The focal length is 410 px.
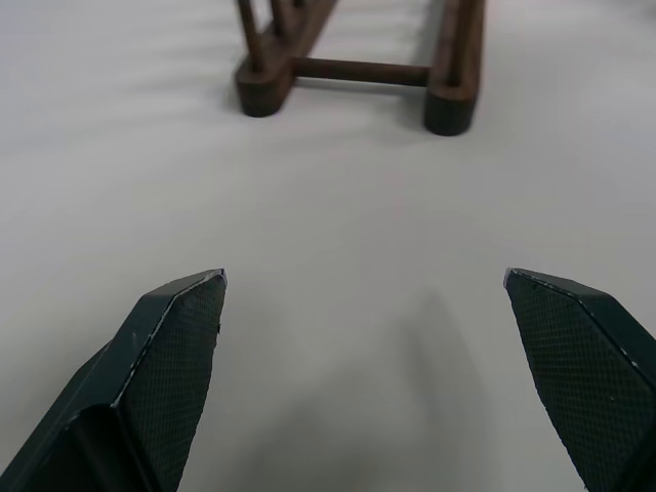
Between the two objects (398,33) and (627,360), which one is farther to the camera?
(398,33)

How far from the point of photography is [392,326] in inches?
4.85

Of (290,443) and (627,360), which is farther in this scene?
(290,443)

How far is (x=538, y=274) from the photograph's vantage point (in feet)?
0.305

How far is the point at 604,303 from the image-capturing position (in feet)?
0.239

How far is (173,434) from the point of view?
0.069 meters

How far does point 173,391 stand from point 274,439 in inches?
1.46

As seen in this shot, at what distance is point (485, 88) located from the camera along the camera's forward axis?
0.656 ft

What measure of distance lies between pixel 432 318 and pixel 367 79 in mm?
134

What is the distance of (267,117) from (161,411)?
0.514ft

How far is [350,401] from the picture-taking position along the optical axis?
4.28 inches

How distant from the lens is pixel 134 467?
6.0 centimetres

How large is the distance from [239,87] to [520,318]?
0.162 m

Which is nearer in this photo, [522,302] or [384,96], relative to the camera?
[522,302]

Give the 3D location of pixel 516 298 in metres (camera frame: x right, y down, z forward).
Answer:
(0.045, 0.013, 0.097)

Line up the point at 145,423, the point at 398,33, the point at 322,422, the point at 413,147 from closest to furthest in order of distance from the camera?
the point at 145,423
the point at 322,422
the point at 413,147
the point at 398,33

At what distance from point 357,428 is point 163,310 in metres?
0.061

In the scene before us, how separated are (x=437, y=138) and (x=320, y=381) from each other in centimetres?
12.0

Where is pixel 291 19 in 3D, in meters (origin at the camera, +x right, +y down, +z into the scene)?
(-0.021, -0.131, 0.230)

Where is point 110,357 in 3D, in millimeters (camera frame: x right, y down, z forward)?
(-35, 18, 63)

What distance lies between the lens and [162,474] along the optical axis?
0.212ft

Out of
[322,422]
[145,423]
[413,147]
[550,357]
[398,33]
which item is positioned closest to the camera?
[145,423]

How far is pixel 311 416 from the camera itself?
10.4 centimetres
